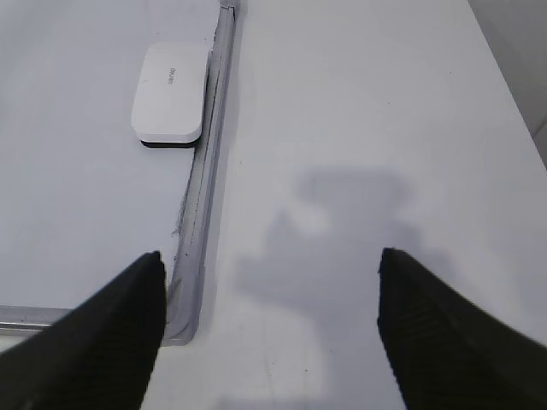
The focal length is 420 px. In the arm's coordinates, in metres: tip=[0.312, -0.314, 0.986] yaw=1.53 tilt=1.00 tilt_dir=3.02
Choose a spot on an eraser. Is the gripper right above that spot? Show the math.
Eraser: at (171, 92)
Where the gripper would land: (228, 382)
Error right in the picture: about -0.065 m
Error up in the picture: about 0.243 m
Picture right, in the arm's axes = (cos(yaw), sin(yaw)) = (cos(1.53), sin(1.53)) = (0.041, 0.999)
Picture up, in the arm's axes = (-sin(yaw), cos(yaw)) = (-0.999, 0.041)
Move = error right * picture right + error up * picture up = -0.065 * (0.041, 0.999) + 0.243 * (-0.999, 0.041) = (-0.245, -0.055) m
Target = tip + move = (0.312, -0.314) + (-0.245, -0.055) = (0.067, -0.369) m
Distance to move = sqrt((-0.245)^2 + (-0.055)^2) = 0.251 m
Lined up (within 0.02 m)? 0.251 >= 0.02, so no
